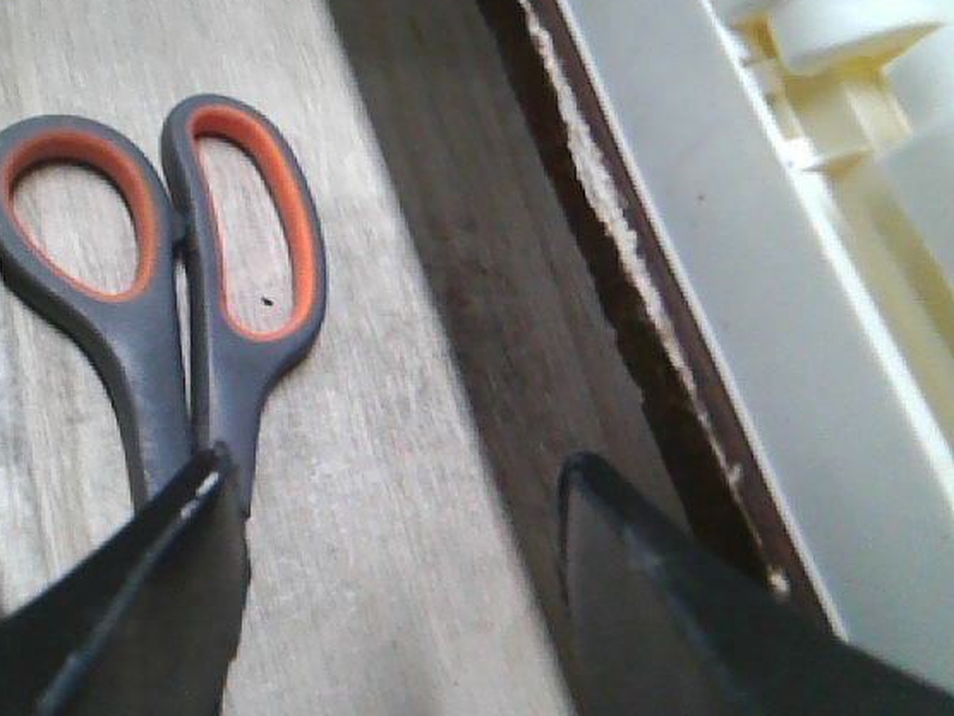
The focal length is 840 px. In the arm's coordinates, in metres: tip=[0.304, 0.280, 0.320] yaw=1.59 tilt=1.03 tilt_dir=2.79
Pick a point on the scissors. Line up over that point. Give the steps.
Scissors: at (127, 330)
Going straight down, the gripper lands at: (223, 621)
Offset right in the image ≈ -0.030 m
Offset up in the image ≈ 0.055 m
Image right, in the arm's axes = (cos(yaw), sin(yaw)) = (cos(1.59), sin(1.59)) = (-0.019, 1.000)
Image up, in the arm's axes = (-sin(yaw), cos(yaw)) = (-1.000, -0.019)
Move = offset right × image right + offset up × image up = -0.030 × (-0.019, 1.000) + 0.055 × (-1.000, -0.019) = (-0.054, -0.031) m
Target = tip + move = (0.304, 0.280) + (-0.054, -0.031) = (0.250, 0.249) m
Distance to move = √((-0.054)² + (-0.031)²) = 0.062 m
Already lined up (within 0.02 m)? 0.062 ≥ 0.02, so no
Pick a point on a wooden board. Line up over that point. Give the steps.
Wooden board: at (464, 364)
Going straight down, the gripper lands at: (223, 621)
Offset right in the image ≈ 0.059 m
Offset up in the image ≈ 0.069 m
Image right, in the arm's axes = (cos(yaw), sin(yaw)) = (cos(1.59), sin(1.59)) = (-0.019, 1.000)
Image up, in the arm's axes = (-sin(yaw), cos(yaw)) = (-1.000, -0.019)
Move = offset right × image right + offset up × image up = 0.059 × (-0.019, 1.000) + 0.069 × (-1.000, -0.019) = (-0.070, 0.058) m
Target = tip + move = (0.304, 0.280) + (-0.070, 0.058) = (0.234, 0.338) m
Distance to move = √((-0.070)² + 0.058²) = 0.091 m
Already lined up (within 0.02 m)? 0.091 ≥ 0.02, so no
